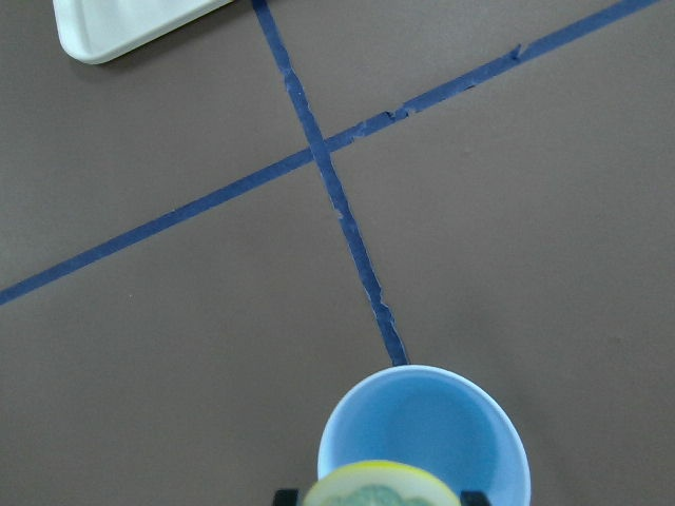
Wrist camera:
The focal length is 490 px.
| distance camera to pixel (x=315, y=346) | 28.4 cm |
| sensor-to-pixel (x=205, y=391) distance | 29.6 cm |
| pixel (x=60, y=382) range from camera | 32.1 cm |
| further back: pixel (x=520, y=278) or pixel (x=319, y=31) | pixel (x=319, y=31) |
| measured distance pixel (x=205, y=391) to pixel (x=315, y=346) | 7.5 cm |
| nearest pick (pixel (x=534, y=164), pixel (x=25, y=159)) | pixel (x=534, y=164) |
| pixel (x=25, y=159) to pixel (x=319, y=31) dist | 23.7 cm |
